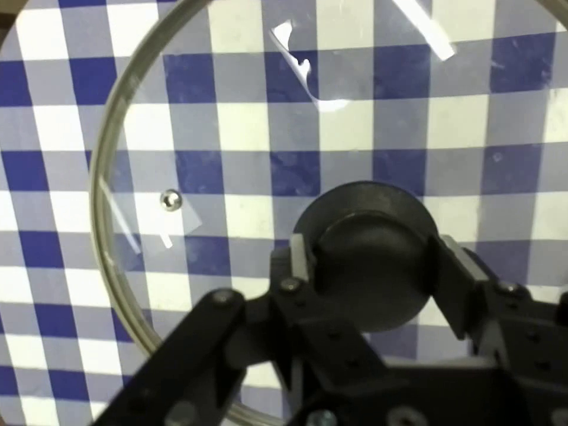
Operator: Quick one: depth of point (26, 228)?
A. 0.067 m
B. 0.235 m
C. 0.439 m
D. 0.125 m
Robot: C
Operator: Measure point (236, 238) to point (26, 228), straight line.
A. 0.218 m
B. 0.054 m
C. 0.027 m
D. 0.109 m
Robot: A
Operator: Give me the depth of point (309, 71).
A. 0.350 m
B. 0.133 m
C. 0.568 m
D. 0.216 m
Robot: A
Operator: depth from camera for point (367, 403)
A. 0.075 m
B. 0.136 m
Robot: A
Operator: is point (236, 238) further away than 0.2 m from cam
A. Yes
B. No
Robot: A
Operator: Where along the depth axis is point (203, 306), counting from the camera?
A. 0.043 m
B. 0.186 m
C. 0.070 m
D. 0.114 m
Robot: D
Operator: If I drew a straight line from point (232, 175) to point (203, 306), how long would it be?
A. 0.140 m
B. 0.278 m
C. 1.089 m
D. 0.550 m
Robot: B
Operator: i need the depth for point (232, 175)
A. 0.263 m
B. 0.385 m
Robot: B
